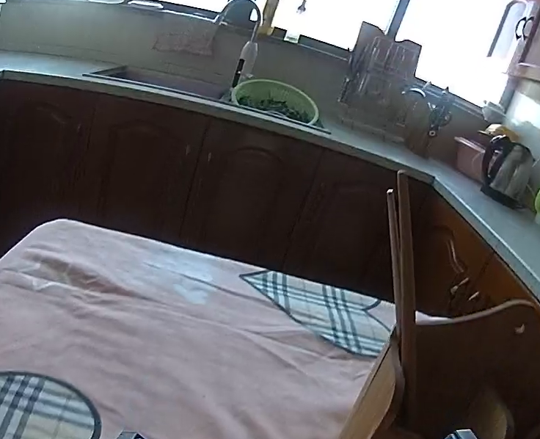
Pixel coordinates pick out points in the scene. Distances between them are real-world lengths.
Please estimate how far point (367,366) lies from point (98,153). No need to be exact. ~113 centimetres
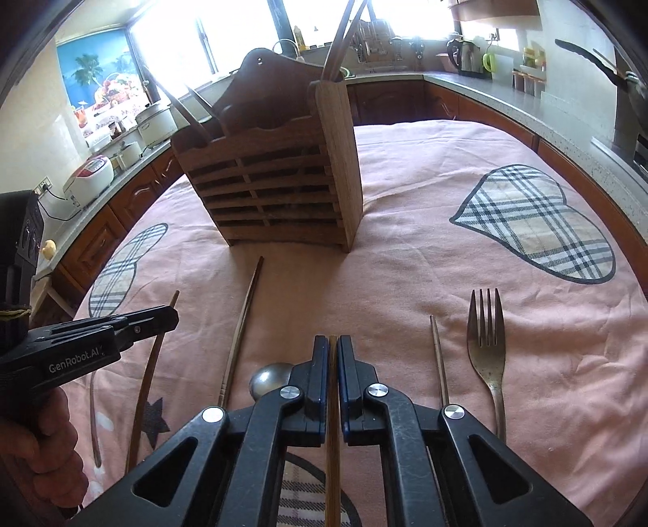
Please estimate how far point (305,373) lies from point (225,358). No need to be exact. ~9 centimetres
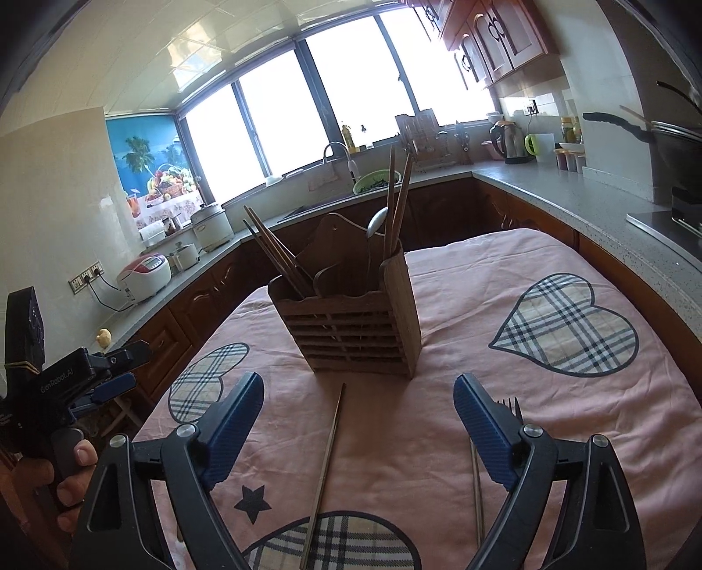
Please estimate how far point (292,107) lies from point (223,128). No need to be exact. ~66 centimetres
